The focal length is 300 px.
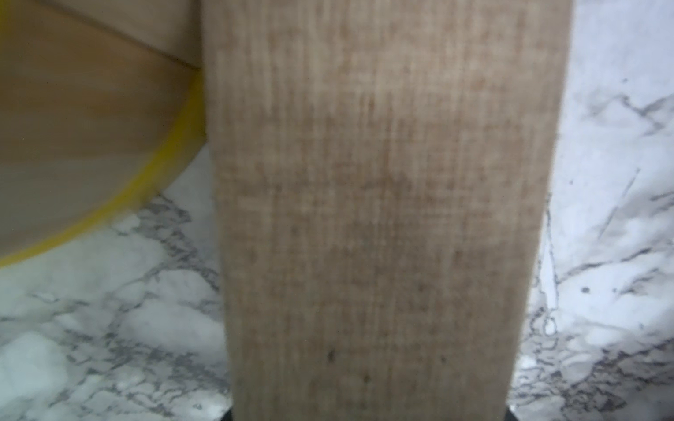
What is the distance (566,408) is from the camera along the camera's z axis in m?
0.097

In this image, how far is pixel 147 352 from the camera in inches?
3.59

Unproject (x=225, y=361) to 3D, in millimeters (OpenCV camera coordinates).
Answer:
(-34, 43, 92)

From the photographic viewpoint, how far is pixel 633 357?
0.092 meters

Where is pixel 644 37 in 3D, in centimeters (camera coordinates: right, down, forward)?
(7.8, -4.1, 7.0)

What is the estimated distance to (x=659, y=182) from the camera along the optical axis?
7.8 centimetres

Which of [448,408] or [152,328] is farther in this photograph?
[152,328]

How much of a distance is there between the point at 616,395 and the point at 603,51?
106 mm

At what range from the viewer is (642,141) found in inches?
2.98

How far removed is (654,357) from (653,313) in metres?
0.017

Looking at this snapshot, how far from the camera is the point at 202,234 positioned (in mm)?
83

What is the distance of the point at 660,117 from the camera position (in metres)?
0.074

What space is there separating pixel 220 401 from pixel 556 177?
0.119 meters

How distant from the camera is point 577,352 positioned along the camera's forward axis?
9.1 cm

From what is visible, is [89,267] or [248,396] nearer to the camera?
[248,396]

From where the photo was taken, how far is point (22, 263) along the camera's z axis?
85 millimetres

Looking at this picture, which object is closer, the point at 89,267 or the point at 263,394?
the point at 263,394

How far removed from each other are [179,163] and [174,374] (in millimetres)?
62

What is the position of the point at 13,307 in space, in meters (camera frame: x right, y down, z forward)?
(-0.089, 0.025, 0.088)

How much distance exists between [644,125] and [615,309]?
0.053 m

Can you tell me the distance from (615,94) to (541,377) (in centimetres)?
8.4
